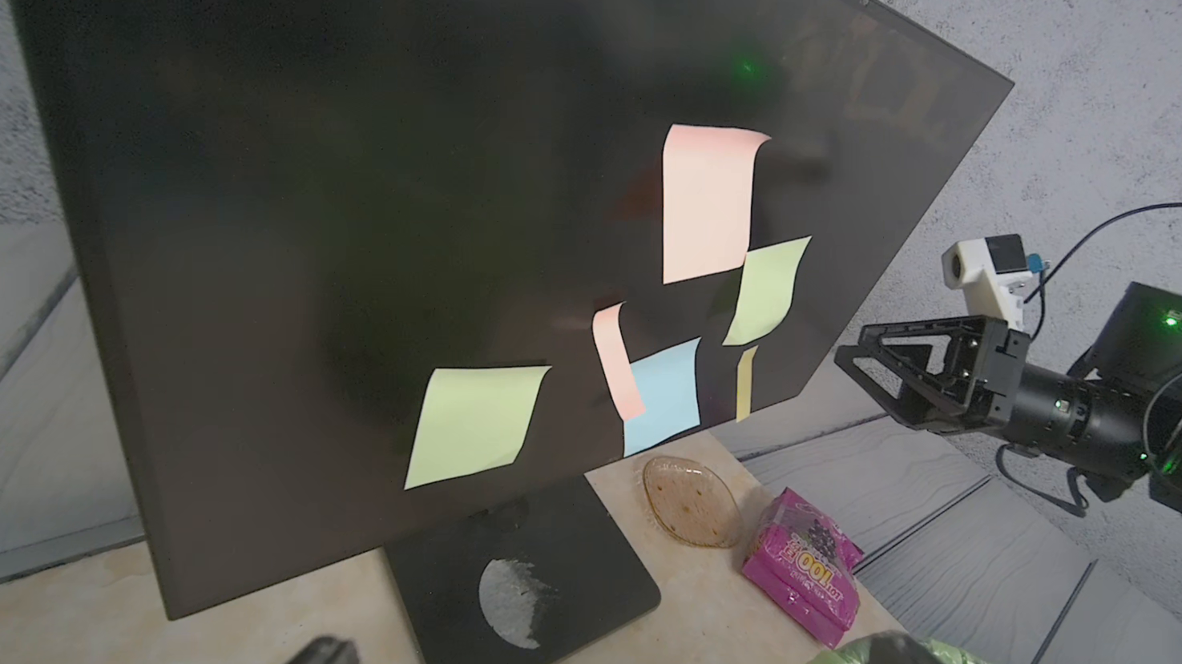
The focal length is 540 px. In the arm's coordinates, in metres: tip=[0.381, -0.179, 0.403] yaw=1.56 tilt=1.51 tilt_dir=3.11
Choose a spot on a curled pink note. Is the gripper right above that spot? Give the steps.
Curled pink note: at (707, 154)
Where the gripper would land: below the image
Offset right in the image ~ 0.053 m
Offset up in the image ~ 0.246 m
Image right, in the arm's axes = (cos(yaw), sin(yaw)) = (cos(1.56), sin(1.56)) = (0.011, 1.000)
Image up, in the arm's axes = (-sin(yaw), cos(yaw)) = (-1.000, 0.011)
Move = offset right * image right + offset up * image up = 0.053 * (0.011, 1.000) + 0.246 * (-1.000, 0.011) = (-0.245, 0.056) m
Goal = tip + move = (0.381, -0.179) + (-0.245, 0.056) = (0.136, -0.123) m
Length of the move = sqrt((-0.245)**2 + 0.056**2) = 0.251 m
Lined up (within 0.02 m)? 0.251 >= 0.02, so no
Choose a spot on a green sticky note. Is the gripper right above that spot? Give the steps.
Green sticky note: at (478, 404)
Where the gripper would land: below the image
Offset right in the image ~ -0.023 m
Offset up in the image ~ 0.194 m
Image right, in the arm's axes = (cos(yaw), sin(yaw)) = (cos(1.56), sin(1.56)) = (0.011, 1.000)
Image up, in the arm's axes = (-sin(yaw), cos(yaw)) = (-1.000, 0.011)
Move = offset right * image right + offset up * image up = -0.023 * (0.011, 1.000) + 0.194 * (-1.000, 0.011) = (-0.194, -0.021) m
Goal = tip + move = (0.381, -0.179) + (-0.194, -0.021) = (0.187, -0.200) m
Length of the move = sqrt((-0.194)**2 + (-0.021)**2) = 0.195 m
Lined up (within 0.02 m)? 0.195 >= 0.02, so no
